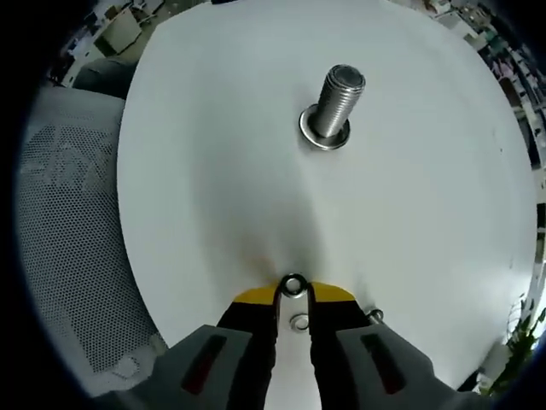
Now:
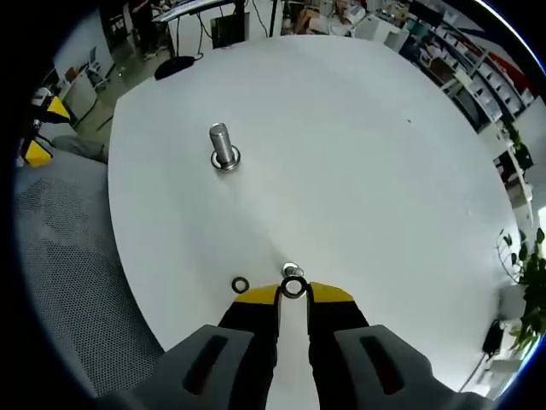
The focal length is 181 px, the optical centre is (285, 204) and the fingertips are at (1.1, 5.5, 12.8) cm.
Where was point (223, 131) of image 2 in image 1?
[358, 87]
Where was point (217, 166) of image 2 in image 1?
[306, 135]
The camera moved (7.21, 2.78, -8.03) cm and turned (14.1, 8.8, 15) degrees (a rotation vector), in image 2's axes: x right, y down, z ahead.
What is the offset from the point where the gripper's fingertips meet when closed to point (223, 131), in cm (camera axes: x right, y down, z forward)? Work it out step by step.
Match in image 1: (358, 87)
Lens distortion: too large to triangulate
Depth ~ 16.2 cm
Right of the camera ~ -6.1 cm
Down from the camera ~ -7.4 cm
Offset = (right, down, depth) - fingertips = (-6.1, -7.4, 16.2) - (1.1, 5.5, 12.8) = (-7.2, -12.9, 3.4) cm
Between the fingers? no
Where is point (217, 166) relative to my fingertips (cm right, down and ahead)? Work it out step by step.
Match in image 1: (306, 135)
Lens distortion: too large to triangulate
Depth ~ 20.5 cm
Right of the camera ~ -8.3 cm
Down from the camera ~ -4.7 cm
Offset = (right, down, depth) - fingertips = (-8.3, -4.7, 20.5) - (1.1, 5.5, 12.8) = (-9.4, -10.2, 7.7) cm
Between the fingers? no
